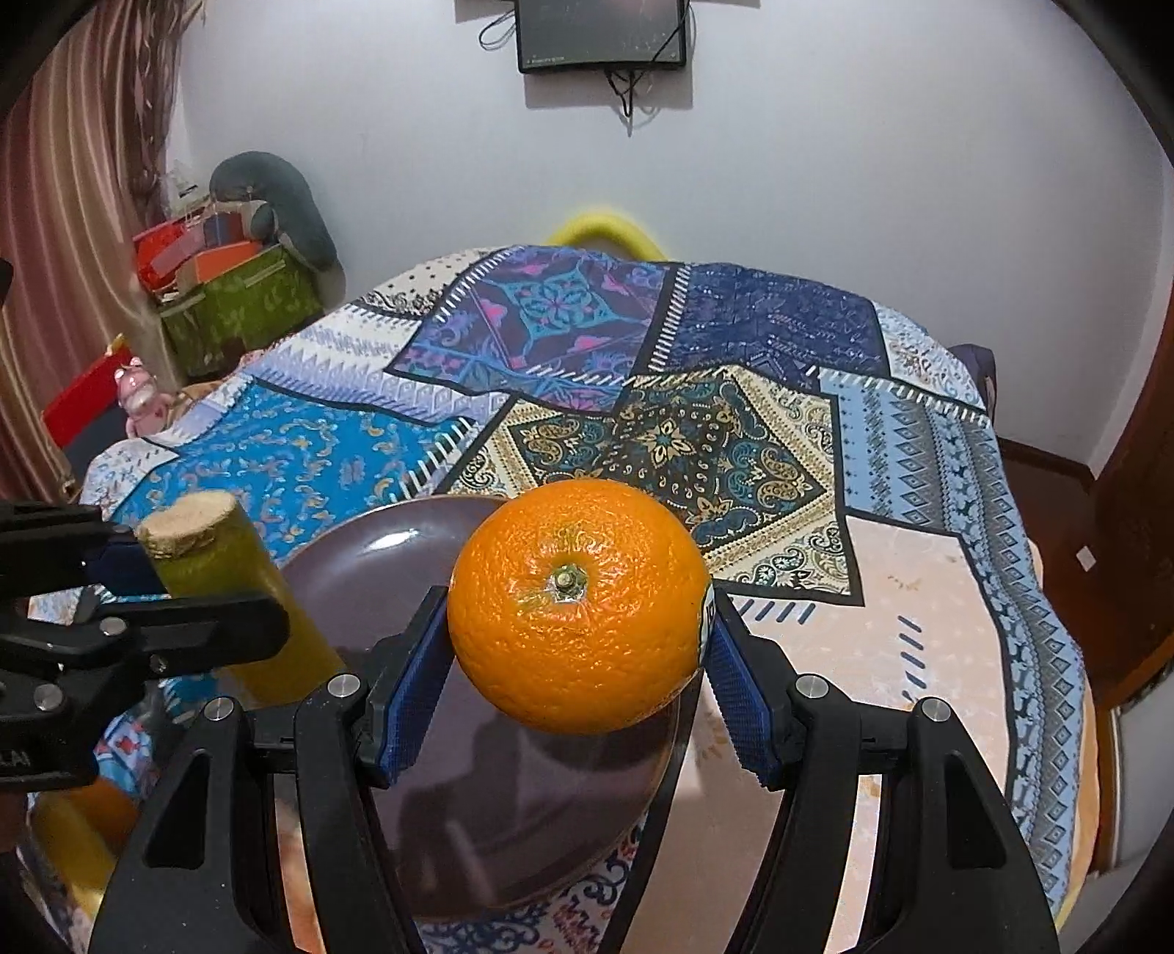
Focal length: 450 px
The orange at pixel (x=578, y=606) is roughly 56 mm across.
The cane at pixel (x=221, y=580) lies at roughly 85 mm from the camera.
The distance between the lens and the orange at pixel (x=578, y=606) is 88 mm.
